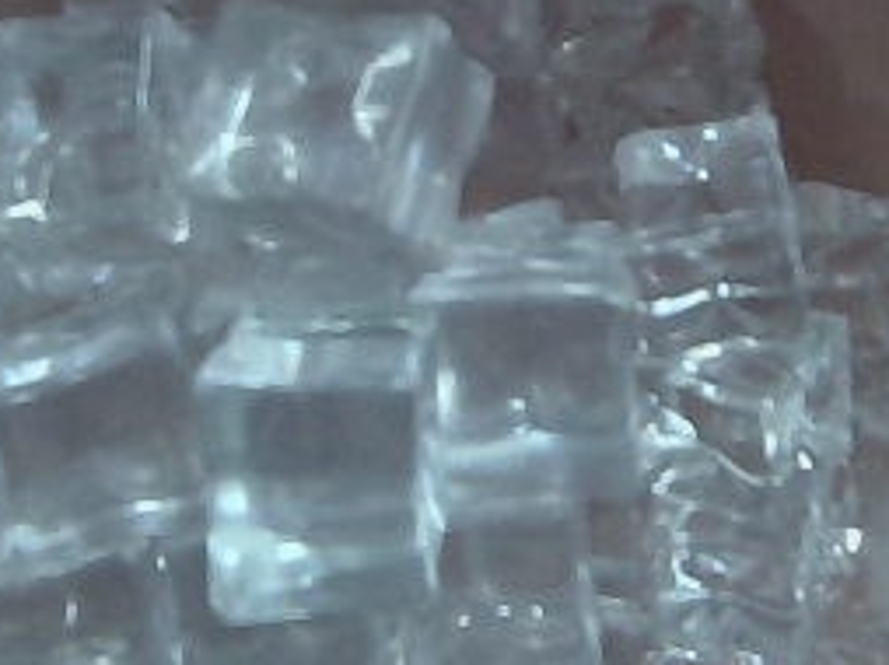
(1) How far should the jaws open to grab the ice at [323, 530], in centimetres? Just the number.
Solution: 2.0
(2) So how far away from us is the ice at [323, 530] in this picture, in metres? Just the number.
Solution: 0.158
